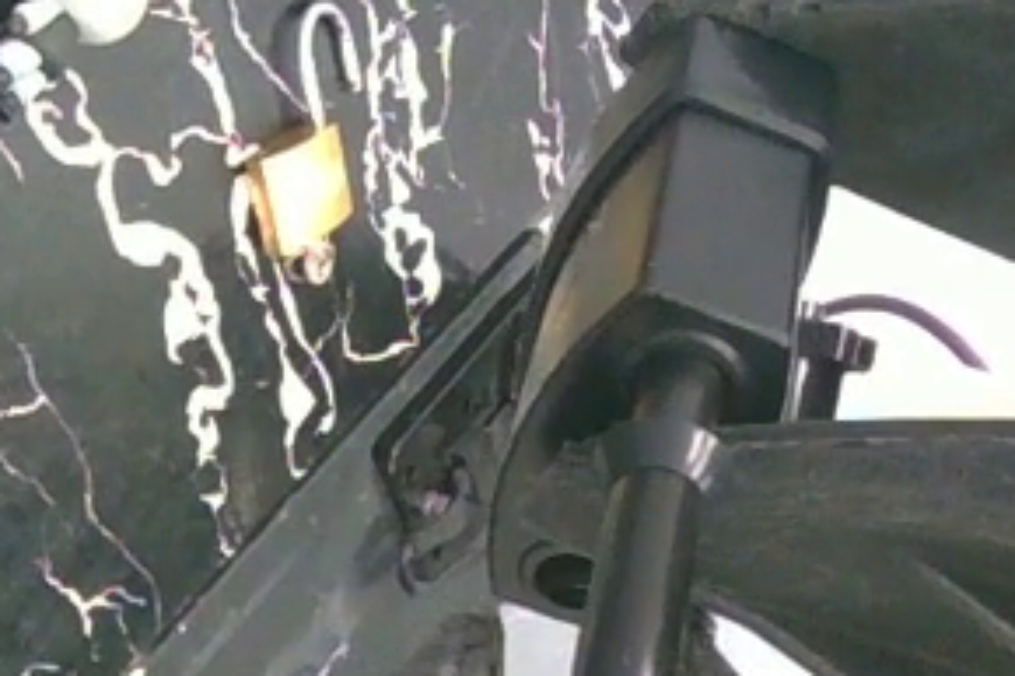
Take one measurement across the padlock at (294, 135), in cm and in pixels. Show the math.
Real span ≈ 7.7 cm
Edges: (288, 263), (302, 7)
Span in pixels = √((302 − 288)² + (263 − 7)²) = 256 px
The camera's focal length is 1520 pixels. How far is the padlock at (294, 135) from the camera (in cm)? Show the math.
Depth = focal length × real span / span in pixels = 1520 × 7.7 / 256 = 45.7 cm
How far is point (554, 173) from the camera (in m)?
0.618
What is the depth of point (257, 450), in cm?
48.3
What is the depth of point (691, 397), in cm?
14.4
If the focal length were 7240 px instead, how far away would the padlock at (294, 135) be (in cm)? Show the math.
Depth = focal length × real span / span in pixels = 7240 × 7.7 / 256 = 217.8 cm
